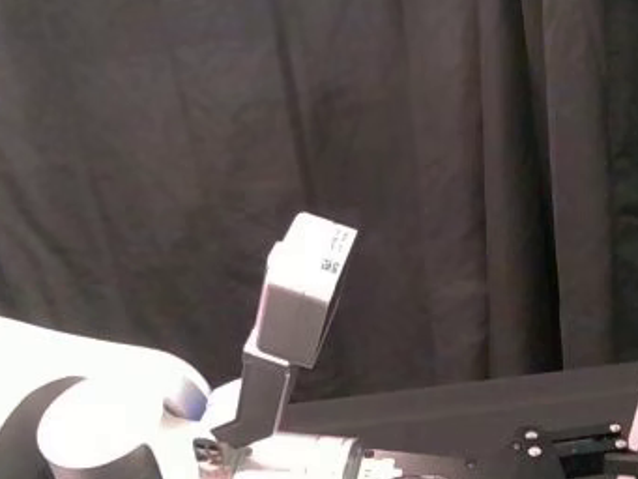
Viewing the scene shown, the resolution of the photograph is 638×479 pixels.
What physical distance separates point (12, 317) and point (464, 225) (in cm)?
84.4

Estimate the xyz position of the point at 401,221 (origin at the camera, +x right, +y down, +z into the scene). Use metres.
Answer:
(0.132, -0.028, 1.169)

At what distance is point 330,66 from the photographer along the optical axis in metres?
1.135

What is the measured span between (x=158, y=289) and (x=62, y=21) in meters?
0.461

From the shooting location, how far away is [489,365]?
1.130 m

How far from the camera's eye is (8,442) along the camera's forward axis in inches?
14.77

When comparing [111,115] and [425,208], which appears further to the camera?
[111,115]

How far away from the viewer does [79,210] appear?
1296 millimetres

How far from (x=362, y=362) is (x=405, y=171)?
1.104ft

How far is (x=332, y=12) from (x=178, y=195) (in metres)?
0.390

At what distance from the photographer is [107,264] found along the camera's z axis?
1.312 m

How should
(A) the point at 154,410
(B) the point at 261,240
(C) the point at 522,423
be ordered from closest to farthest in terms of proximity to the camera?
1. (A) the point at 154,410
2. (C) the point at 522,423
3. (B) the point at 261,240

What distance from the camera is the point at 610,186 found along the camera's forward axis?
31.34 inches

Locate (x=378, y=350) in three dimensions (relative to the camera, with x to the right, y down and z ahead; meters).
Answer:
(0.102, 0.188, 1.236)

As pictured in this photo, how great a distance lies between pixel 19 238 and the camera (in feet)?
4.365

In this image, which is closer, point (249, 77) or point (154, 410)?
point (154, 410)

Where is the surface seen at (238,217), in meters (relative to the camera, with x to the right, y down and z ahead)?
(-0.131, -0.035, 1.232)

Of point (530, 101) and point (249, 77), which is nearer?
point (530, 101)

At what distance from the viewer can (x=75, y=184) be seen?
128.4cm

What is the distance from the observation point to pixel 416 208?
1.152 m

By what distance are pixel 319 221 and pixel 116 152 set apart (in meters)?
1.044

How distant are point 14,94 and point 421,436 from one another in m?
0.970

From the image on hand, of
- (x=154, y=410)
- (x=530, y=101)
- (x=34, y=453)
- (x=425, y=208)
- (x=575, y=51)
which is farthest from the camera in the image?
(x=425, y=208)
